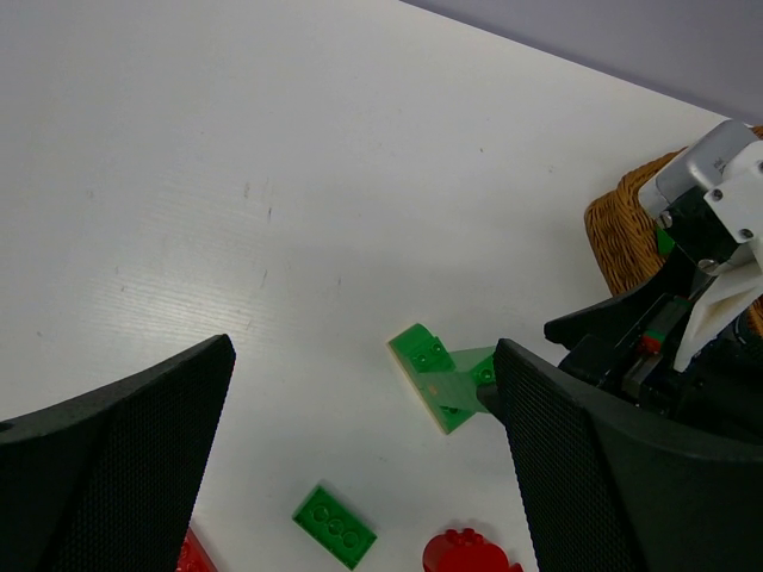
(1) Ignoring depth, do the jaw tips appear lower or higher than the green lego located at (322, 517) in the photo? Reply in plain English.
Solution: In the photo, the jaw tips appear higher than the green lego located at (322, 517).
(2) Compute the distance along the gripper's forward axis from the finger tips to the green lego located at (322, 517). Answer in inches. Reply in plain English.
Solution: In the pointing direction, the distance still to close between the jaws and the green lego located at (322, 517) is 0.5 in.
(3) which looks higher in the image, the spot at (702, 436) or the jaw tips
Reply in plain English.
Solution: The jaw tips are higher in the image.
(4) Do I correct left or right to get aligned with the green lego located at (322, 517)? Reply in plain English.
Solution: Measured against the claw, the green lego located at (322, 517) lies left.
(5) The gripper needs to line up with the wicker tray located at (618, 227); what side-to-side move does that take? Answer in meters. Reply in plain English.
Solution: Lining my fingers up with the wicker tray located at (618, 227) takes a sideways move of 0.231 m right.
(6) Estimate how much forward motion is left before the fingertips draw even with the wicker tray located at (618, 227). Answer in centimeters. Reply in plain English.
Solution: Along the gripper's pointing direction, the wicker tray located at (618, 227) lies ahead of the fingertips by 25.0 cm.
